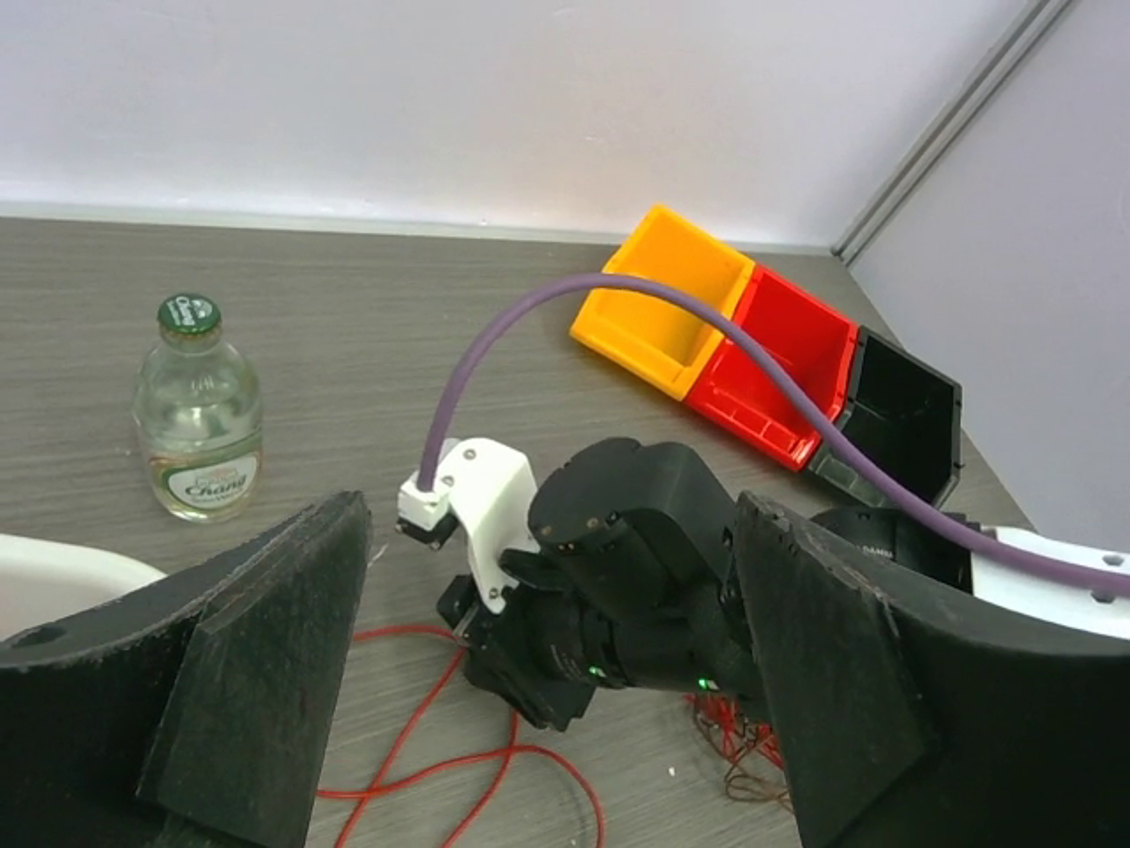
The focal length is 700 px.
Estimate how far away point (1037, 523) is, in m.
0.766
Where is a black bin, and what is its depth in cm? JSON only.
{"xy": [901, 416], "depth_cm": 73.5}
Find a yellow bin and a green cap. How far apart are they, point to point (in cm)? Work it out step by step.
Yellow bin: at (684, 264), depth ~ 72.4 cm
Green cap: at (186, 313), depth ~ 33.4 cm
Offset across the image ~ 32.8 cm
Depth offset = 72.4 - 33.4 = 39.0 cm
Total distance = sqrt(offset across the image**2 + depth offset**2) = sqrt(32.8**2 + 39.0**2) = 51.0 cm
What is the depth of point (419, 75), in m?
0.585
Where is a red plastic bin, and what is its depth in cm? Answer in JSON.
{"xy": [795, 325], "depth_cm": 71.7}
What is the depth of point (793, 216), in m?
0.896
